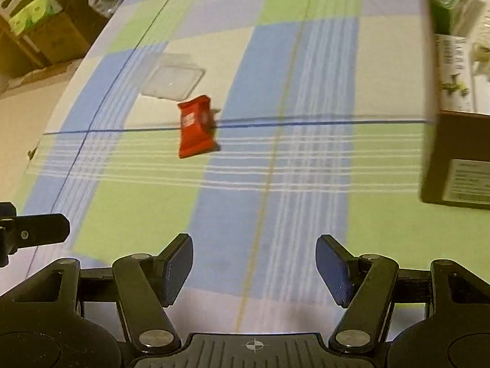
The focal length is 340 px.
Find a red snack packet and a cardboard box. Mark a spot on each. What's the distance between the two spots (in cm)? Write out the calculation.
Red snack packet: at (196, 120), depth ~ 35.5 cm
Cardboard box: at (480, 161), depth ~ 18.1 cm
Offset in the image plane ~ 21.1 cm
Depth offset = 35.5 - 18.1 = 17.4 cm
Total distance = sqrt(offset in the image plane**2 + depth offset**2) = sqrt(21.1**2 + 17.4**2) = 27.3 cm
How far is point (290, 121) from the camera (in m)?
0.34
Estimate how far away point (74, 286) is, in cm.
7.1
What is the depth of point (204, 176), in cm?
34.1
